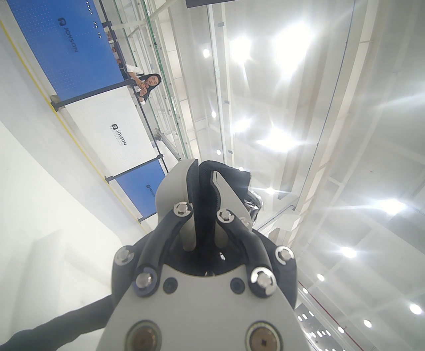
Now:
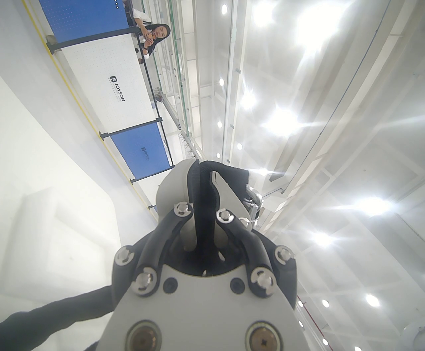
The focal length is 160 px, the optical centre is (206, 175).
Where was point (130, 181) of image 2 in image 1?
[138, 220]
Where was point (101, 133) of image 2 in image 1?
[106, 177]
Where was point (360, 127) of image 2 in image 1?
[354, 131]
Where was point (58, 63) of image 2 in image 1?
[63, 119]
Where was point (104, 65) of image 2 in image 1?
[105, 116]
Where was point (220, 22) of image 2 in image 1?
[204, 64]
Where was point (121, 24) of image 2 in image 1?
[117, 78]
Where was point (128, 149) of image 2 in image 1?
[134, 189]
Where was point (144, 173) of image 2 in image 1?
[151, 210]
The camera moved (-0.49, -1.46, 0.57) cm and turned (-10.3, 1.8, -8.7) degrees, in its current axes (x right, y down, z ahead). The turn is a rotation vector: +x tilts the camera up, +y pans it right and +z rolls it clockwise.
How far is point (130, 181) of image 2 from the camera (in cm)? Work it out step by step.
Match in image 1: (138, 220)
Lens distortion: small
With the camera's turn undone = (138, 220) rotated by (10.3, -1.8, 8.7) degrees = (130, 180)
Disparity in y = 180 − 181 = -1 px, too small to triangulate
Depth by eye ≈ 385.9 cm
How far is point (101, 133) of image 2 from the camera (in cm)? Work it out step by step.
Match in image 1: (106, 177)
Lens distortion: small
With the camera's turn undone = (106, 177) rotated by (10.3, -1.8, 8.7) degrees = (100, 131)
Disparity in y = 131 − 133 = -2 px, too small to triangulate
Depth by eye ≈ 294.3 cm
